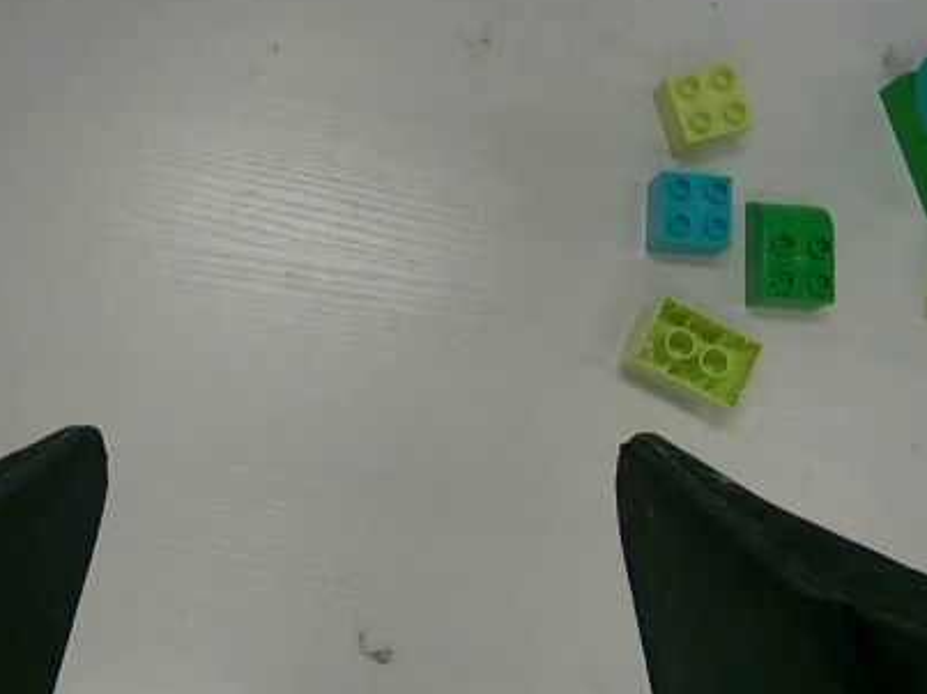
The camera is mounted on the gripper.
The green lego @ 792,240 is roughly 0.03 meters across.
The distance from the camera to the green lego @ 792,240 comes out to 0.38 meters.
